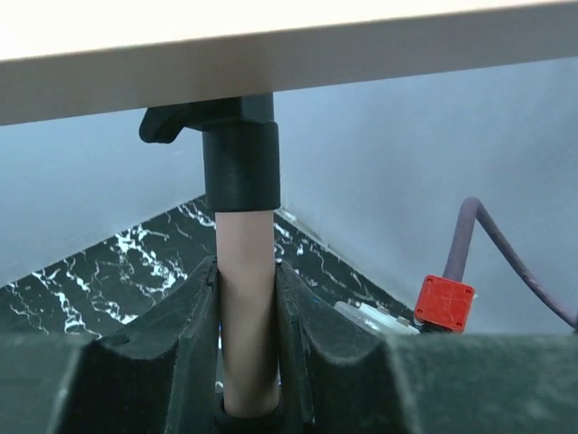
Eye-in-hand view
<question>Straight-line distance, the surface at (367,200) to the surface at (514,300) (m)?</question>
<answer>about 0.228m</answer>
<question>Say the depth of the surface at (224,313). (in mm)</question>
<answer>about 120mm</answer>
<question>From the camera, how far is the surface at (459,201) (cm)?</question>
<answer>about 50.1cm</answer>
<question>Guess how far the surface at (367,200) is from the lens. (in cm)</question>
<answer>about 60.9cm</answer>
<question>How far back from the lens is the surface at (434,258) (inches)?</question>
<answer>about 22.0in</answer>
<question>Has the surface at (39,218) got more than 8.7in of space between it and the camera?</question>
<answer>yes</answer>
